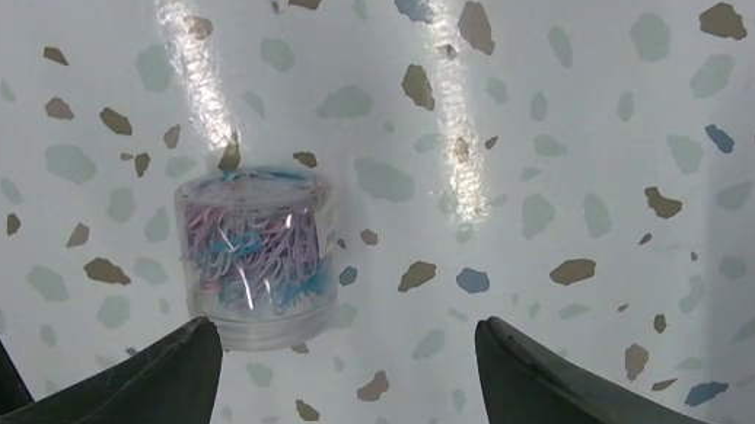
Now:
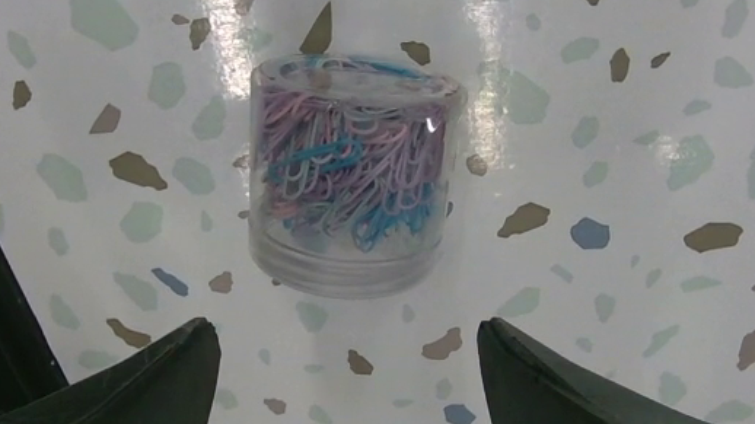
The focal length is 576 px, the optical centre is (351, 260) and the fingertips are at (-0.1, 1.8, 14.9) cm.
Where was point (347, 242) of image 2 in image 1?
[266, 308]
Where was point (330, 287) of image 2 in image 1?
[258, 343]
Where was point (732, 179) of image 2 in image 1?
[574, 225]
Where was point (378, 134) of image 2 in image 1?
[273, 225]
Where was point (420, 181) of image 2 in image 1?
[314, 255]
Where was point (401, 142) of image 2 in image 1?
[292, 229]
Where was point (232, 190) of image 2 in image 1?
[182, 278]
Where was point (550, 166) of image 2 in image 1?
[427, 231]
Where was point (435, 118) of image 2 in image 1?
[311, 210]
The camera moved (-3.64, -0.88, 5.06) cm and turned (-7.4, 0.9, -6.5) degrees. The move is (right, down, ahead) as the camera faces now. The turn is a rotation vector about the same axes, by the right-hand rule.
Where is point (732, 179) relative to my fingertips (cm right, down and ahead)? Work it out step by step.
Same point in image 1: (574, 225)
Lens distortion: small
With the camera's turn undone = (574, 225) rotated by (7.4, -0.9, 6.5) degrees = (573, 175)
Disparity in x = 573 - 732 = -159 px
Pixels from centre = 573 - 351 = 222 px
Depth = (focal length * move right - pixels from centre * move ahead) / disparity = (576 * (-3.64) - 222 * 5.06) / (-159) = (-2096.64 - 1123.32) / (-159) = -3219.96 / (-159) = 20.3 cm
Right of the camera: about 13.6 cm
Down from the camera: about -2.9 cm
Offset = (right, down, depth) - fingertips = (13.6, -2.9, 20.3) - (-0.1, 1.8, 14.9) = (13.7, -4.7, 5.4) cm
Between the fingers? no
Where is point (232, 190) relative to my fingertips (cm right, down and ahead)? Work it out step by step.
Same point in image 1: (182, 278)
Lens distortion: small
With the camera's turn undone = (182, 278) rotated by (7.4, -0.9, 6.5) degrees = (174, 183)
Disparity in x = 174 - 232 = -58 px
Pixels from centre = 174 - 351 = -177 px
Depth = (focal length * move right - pixels from centre * move ahead) / disparity = (576 * (-3.64) - (-177) * 5.06) / (-58) = (-2096.64 - (-895.62)) / (-58) = -1201.02 / (-58) = 20.7 cm
Right of the camera = (x - centre x) * depth / focal length = (232 - 351) * 20.7 / 576 = -4.3 cm
Down from the camera = (y - centre y) * depth / focal length = (190 - 260) * 20.7 / 576 = -2.5 cm
Offset = (right, down, depth) - fingertips = (-4.3, -2.5, 20.7) - (-0.1, 1.8, 14.9) = (-4.2, -4.3, 5.8) cm
Between the fingers? no
